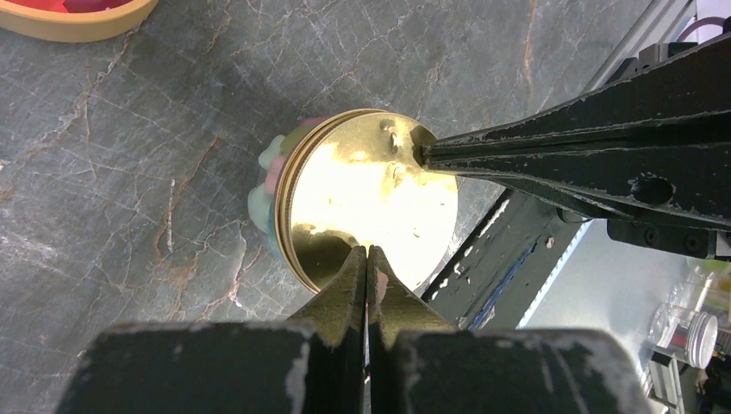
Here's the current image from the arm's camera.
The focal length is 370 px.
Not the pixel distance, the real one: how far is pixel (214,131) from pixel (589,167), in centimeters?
15.4 cm
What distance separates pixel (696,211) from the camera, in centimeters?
9.2 cm
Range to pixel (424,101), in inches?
9.7 in
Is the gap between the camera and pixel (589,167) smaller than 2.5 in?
no
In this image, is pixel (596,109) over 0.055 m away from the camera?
yes
